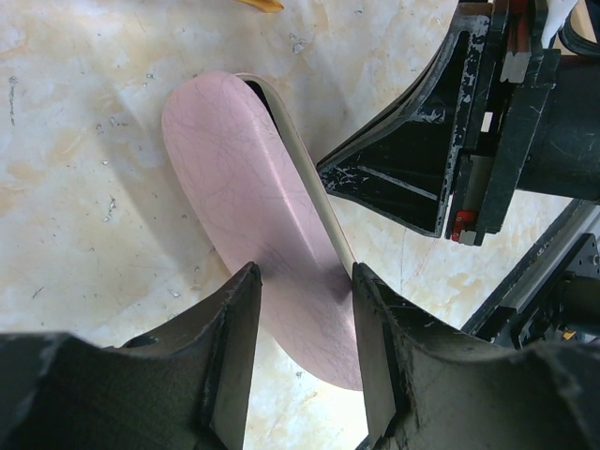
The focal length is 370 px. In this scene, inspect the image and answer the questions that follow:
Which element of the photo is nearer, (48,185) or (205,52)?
(48,185)

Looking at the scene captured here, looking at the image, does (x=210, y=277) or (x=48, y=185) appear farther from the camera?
(x=210, y=277)

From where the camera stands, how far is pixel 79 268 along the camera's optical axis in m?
0.16

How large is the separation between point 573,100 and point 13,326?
0.777 feet

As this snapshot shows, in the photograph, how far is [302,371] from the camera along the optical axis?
0.23 m

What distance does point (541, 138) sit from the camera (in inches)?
5.38

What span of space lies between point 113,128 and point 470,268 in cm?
29.9

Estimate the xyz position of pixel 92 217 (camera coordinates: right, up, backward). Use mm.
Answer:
(-97, 4, -165)

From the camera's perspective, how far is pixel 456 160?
0.15m

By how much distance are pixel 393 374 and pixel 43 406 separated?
0.07 metres

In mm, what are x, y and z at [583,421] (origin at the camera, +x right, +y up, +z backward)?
(23, -16, -30)

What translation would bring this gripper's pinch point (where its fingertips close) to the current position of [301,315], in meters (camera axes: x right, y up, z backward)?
(-0.002, -0.019, -0.006)

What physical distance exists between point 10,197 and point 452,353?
17.3 cm

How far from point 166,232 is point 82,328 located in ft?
0.19

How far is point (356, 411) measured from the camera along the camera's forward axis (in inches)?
10.38

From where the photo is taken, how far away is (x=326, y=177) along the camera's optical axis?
20.7 centimetres

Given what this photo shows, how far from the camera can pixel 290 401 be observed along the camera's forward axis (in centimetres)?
23.1

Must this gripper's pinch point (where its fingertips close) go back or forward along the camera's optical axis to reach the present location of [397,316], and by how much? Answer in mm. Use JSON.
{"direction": "back", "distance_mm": 59}

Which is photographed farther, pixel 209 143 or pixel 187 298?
pixel 187 298

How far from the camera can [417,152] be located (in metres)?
0.17

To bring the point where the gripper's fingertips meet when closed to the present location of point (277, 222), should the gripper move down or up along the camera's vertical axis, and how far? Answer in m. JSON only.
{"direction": "up", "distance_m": 0.020}

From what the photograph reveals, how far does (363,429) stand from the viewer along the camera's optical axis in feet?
0.88

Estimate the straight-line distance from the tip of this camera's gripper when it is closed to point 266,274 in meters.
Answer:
0.02

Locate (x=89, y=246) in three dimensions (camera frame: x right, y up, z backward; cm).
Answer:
(-9.8, -0.9, -16.5)

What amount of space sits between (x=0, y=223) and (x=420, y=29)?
0.942ft

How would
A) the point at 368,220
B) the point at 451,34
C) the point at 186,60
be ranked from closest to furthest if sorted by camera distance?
the point at 451,34 → the point at 186,60 → the point at 368,220

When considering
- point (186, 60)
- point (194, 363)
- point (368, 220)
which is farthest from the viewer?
point (368, 220)
